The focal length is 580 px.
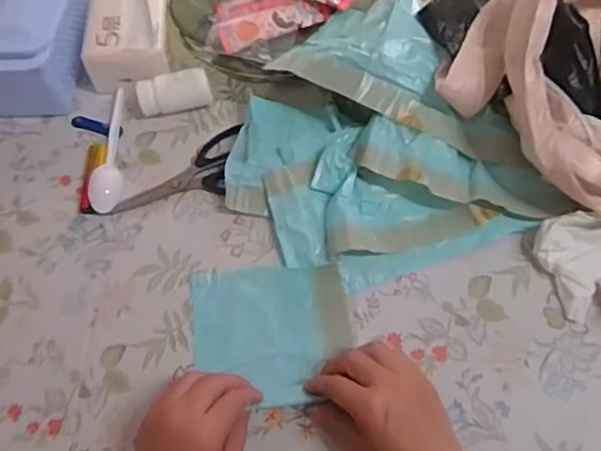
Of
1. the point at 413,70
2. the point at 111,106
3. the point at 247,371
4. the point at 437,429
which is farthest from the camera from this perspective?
the point at 111,106

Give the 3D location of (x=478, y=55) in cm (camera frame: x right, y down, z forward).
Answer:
(17.4, -16.5, 56.3)

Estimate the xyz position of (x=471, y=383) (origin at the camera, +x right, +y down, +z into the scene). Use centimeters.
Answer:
(15.0, 13.8, 50.6)

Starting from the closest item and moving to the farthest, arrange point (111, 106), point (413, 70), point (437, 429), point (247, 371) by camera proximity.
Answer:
1. point (437, 429)
2. point (247, 371)
3. point (413, 70)
4. point (111, 106)

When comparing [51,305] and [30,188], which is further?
[30,188]

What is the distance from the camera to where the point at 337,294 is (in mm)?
537

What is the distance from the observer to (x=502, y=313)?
1.745 feet

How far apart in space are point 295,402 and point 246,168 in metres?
0.239

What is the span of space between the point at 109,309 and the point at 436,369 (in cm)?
31.2

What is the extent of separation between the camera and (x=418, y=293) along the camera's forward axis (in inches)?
21.48

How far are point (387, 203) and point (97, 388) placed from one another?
1.065ft

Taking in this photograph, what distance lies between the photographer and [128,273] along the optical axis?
0.575 metres

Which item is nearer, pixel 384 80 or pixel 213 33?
pixel 384 80

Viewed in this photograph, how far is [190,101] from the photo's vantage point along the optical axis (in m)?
0.642

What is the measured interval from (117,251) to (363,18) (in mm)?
363

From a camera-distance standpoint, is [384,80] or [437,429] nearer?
[437,429]

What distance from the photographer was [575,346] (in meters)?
0.514

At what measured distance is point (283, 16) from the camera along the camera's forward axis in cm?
69.3

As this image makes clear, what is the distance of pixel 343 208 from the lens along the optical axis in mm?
555

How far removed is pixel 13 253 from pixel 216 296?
0.219 metres

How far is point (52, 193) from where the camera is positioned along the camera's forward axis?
0.622m

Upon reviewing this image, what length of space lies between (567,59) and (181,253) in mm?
408

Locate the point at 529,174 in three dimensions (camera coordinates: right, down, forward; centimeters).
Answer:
(22.8, -5.0, 57.9)
